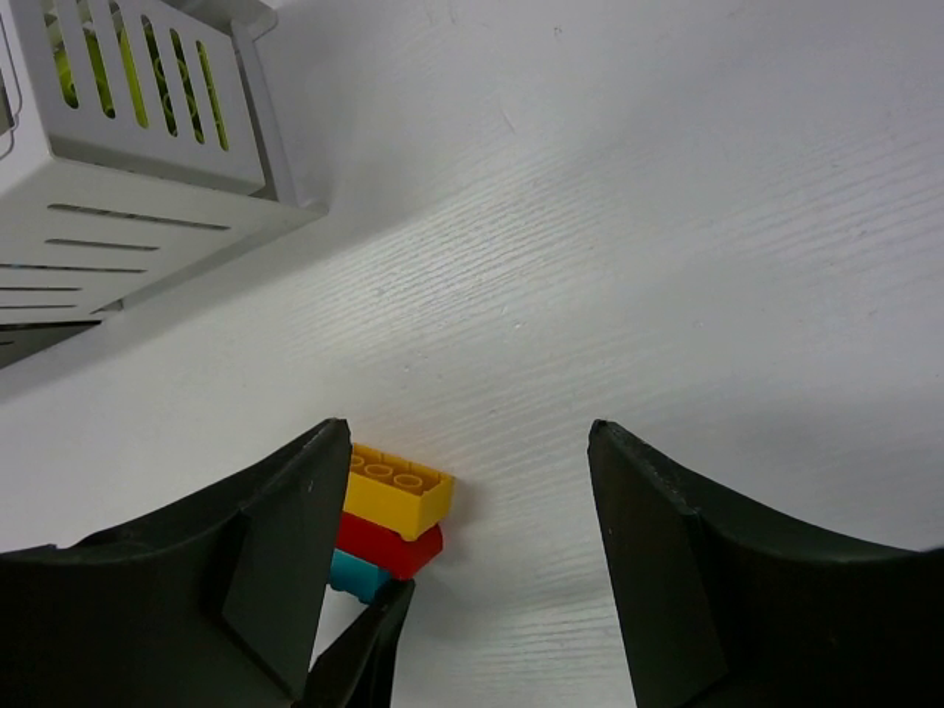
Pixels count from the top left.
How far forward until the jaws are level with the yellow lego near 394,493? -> Estimated 35 millimetres.
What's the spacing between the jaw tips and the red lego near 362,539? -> Around 132 millimetres to the red lego near 362,539.
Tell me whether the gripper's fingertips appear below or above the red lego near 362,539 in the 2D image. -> In the 2D image, the gripper's fingertips are above the red lego near 362,539.
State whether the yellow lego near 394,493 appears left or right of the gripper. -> Left, I think.
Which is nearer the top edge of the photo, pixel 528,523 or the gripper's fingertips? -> The gripper's fingertips are closer to the top edge than pixel 528,523.
